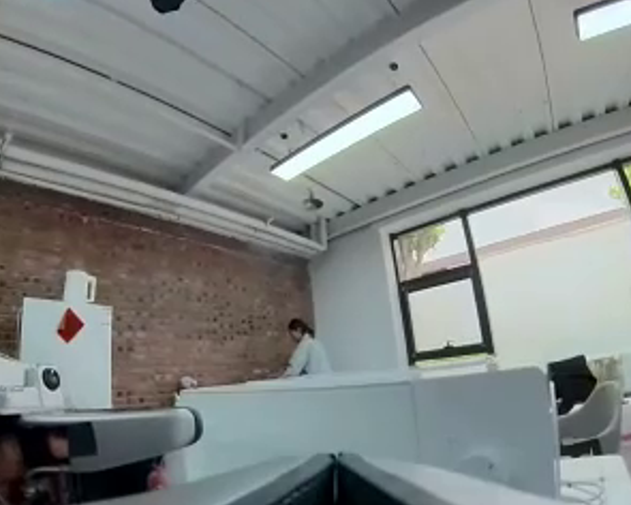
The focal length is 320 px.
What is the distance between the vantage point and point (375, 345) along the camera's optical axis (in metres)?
3.348

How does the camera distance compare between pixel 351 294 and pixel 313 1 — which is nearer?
pixel 313 1

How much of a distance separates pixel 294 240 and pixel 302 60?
1.968m

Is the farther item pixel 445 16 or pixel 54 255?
pixel 54 255

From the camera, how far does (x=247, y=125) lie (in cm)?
222.9

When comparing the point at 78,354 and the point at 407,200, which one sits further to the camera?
the point at 407,200

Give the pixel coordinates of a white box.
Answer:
[377,418]

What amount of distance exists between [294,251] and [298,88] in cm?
207.8

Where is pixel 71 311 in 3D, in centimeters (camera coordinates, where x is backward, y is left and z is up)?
(-180.6, 157.8, -33.7)

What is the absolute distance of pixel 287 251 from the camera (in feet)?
12.258

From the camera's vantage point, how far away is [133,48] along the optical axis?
1.599 m

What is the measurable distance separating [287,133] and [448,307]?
227.8 centimetres

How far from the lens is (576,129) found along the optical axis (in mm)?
2214

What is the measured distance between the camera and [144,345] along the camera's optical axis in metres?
2.385

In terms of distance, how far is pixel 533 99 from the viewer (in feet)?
6.540

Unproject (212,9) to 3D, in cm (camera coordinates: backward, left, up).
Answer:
(-148.0, 53.6, 126.8)

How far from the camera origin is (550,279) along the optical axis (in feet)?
8.470

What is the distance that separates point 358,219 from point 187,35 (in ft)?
7.560
